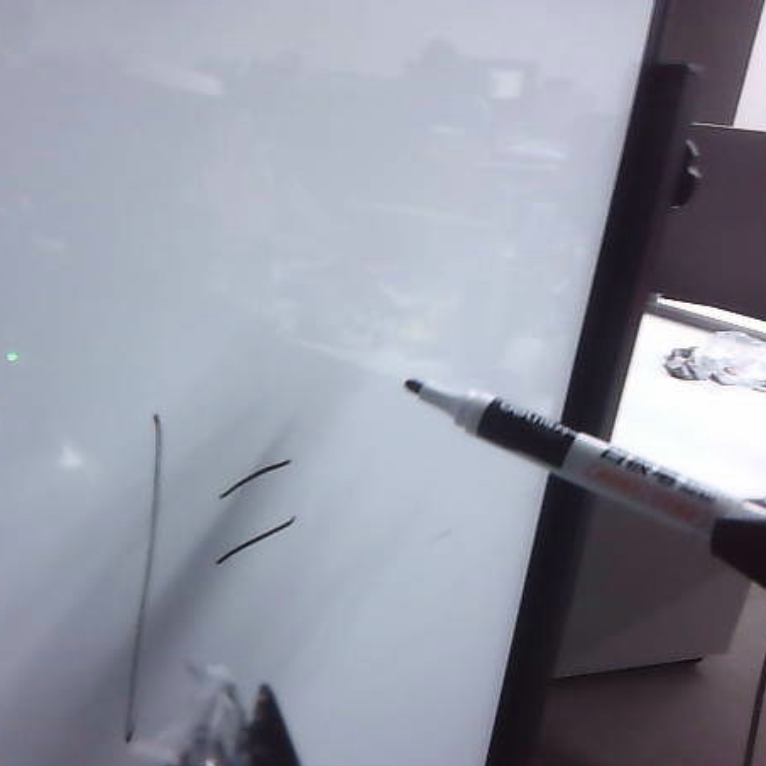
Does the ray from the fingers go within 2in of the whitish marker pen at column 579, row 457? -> No
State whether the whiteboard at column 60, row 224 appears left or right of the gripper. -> Left
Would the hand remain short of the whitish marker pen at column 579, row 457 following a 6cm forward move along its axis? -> Yes
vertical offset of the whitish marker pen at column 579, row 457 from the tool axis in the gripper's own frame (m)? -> 0.046m down
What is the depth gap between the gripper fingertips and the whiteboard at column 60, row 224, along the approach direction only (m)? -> 0.131m
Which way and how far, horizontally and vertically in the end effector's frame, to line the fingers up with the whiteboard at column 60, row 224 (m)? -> 0.058m left / 0.025m up
